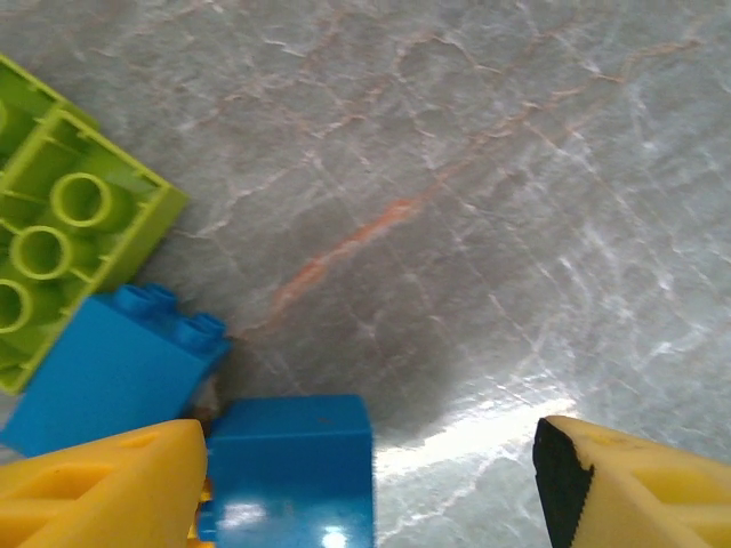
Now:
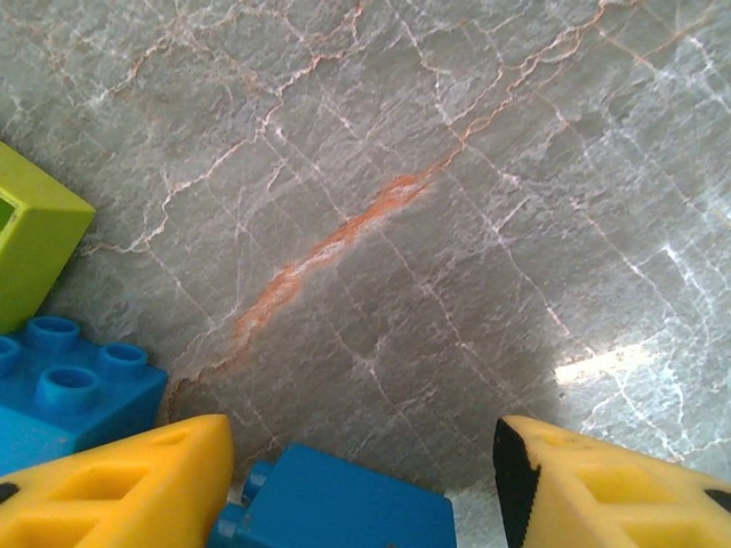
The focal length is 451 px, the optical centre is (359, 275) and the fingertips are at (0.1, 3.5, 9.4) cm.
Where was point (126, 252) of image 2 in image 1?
[195, 238]
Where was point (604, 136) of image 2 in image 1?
[527, 186]
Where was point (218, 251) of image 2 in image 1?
[266, 242]
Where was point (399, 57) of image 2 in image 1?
[402, 123]
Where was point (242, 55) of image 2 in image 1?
[296, 108]
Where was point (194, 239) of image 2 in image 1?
[249, 231]
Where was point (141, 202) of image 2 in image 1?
[211, 202]
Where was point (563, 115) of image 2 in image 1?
[503, 170]
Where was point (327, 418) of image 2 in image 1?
[336, 368]
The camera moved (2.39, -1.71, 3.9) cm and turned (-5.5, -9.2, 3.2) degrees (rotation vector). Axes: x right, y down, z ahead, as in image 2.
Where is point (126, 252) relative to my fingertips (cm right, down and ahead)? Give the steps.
In image 1: (195, 238)
Lens distortion: small
Corrected for the turn = (195, 238) rotated by (5.5, 9.2, -3.2) degrees = (269, 203)
Disparity in x = 269 - 126 = 143 px
Pixels from centre = 269 - 359 = -90 px
Depth = (focal length * move right - pixels from centre * move ahead) / disparity = (451 * 2.39 - (-90) * 3.9) / 143 = (1077.89 - (-351)) / 143 = 1428.89 / 143 = 10.0 cm
Right of the camera = (x - centre x) * depth / focal length = (126 - 359) * 10.0 / 451 = -5.2 cm
Down from the camera = (y - centre y) * depth / focal length = (252 - 275) * 10.0 / 451 = -0.5 cm
From the fingertips = (right, down, depth) - fingertips = (-5.2, -0.5, 10.0) - (0.1, 3.5, 9.4) = (-5.3, -4.0, 0.6) cm
Would closing now pinch that exact spot? no
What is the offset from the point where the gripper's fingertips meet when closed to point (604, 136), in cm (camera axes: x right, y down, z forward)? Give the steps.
In image 1: (527, 186)
Lens distortion: small
Corrected for the turn = (527, 186) rotated by (5.5, 9.2, -3.2) degrees = (614, 118)
Disparity in y = 118 - 136 = -18 px
Pixels from centre = 118 - 275 = -157 px
Depth = (focal length * move down - pixels from centre * move ahead) / disparity = (451 * (-1.71) - (-157) * 3.9) / (-18) = (-771.21 - (-612.3)) / (-18) = -158.91 / (-18) = 8.8 cm
Right of the camera = (x - centre x) * depth / focal length = (604 - 359) * 8.8 / 451 = 4.8 cm
Down from the camera = (y - centre y) * depth / focal length = (136 - 275) * 8.8 / 451 = -2.7 cm
From the fingertips = (right, down, depth) - fingertips = (4.8, -2.7, 8.8) - (0.1, 3.5, 9.4) = (4.7, -6.2, -0.6) cm
Would closing now pinch that exact spot? no
